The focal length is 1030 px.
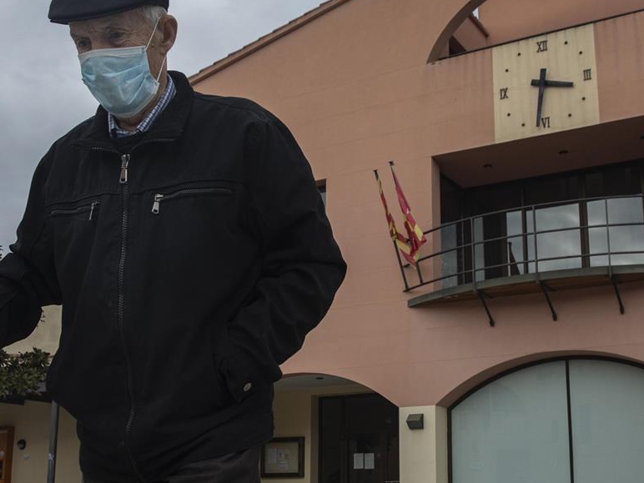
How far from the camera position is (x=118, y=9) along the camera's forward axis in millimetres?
2488

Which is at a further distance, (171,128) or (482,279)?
(482,279)

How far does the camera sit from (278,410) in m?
19.3

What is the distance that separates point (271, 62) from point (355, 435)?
22.5ft

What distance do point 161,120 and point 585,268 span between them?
40.0ft

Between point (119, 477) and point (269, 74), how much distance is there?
648 inches

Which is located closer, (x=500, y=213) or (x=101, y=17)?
(x=101, y=17)

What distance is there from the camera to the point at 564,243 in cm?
1593

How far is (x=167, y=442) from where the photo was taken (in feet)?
7.40

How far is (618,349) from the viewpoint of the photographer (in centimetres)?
1421

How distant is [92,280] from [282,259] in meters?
0.45

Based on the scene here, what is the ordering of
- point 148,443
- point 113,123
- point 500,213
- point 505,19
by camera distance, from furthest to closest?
point 505,19, point 500,213, point 113,123, point 148,443

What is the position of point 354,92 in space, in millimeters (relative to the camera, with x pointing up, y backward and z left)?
(2519, -17327, -541)

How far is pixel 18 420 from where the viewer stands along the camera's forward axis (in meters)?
23.6

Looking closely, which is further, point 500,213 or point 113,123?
point 500,213

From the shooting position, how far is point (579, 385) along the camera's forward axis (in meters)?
14.8

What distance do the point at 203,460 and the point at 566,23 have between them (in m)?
16.2

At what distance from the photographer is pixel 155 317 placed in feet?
7.55

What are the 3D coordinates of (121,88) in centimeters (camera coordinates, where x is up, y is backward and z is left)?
(38, -257, 50)

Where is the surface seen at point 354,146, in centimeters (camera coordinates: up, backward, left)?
(159, -1715, -54)

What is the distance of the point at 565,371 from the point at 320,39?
7145 mm

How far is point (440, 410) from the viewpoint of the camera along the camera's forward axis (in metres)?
15.7

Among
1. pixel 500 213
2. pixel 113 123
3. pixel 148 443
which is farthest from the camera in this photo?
pixel 500 213
